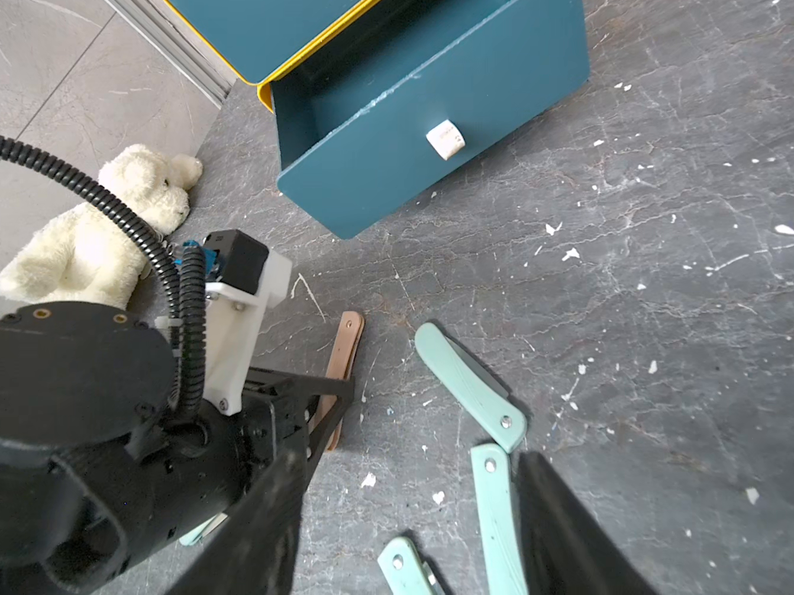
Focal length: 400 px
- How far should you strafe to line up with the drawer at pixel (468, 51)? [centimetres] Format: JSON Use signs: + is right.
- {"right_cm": 2.9}
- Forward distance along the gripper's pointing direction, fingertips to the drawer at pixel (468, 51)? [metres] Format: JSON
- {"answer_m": 0.186}
